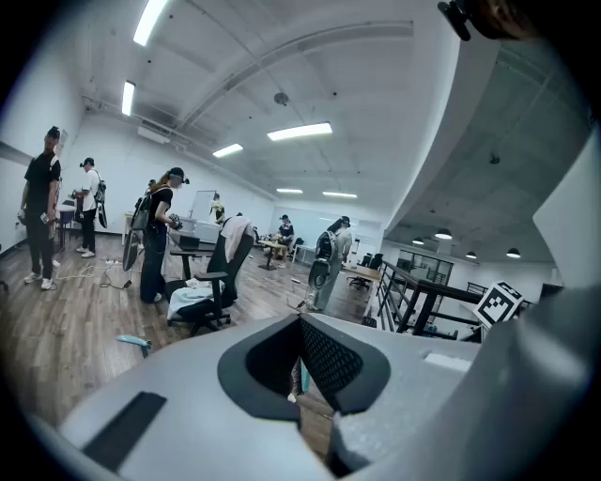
- What's the depth of point (199, 237) in this frame?
- Along the camera's viewing axis, point (199, 237) is 1.54 meters out.
- What's the depth of point (246, 286) in this frame?
- Along the camera's viewing axis, point (246, 286) is 2.46 meters out.
- What's the depth of point (233, 122) in this frame?
- Along the camera's viewing axis, point (233, 122) is 2.92 meters out.
- What's the depth of point (189, 327) in this frame?
- Along the camera's viewing axis, point (189, 327) is 1.07 meters out.
- What's the depth of point (174, 272) in this frame?
- Along the camera's viewing axis, point (174, 272) is 2.00 meters out.
- What's the depth of point (331, 213) in this frame?
- Along the camera's viewing axis, point (331, 213) is 5.67 meters out.
- Estimate the camera's range to point (198, 203).
- Relative to the camera, point (198, 203) sits at a depth of 3.47 meters.
- Not the pixel distance, the real one: how far is point (189, 327) from point (246, 286)?
- The actual distance between point (189, 327) and point (246, 286) is close to 1.40 meters.
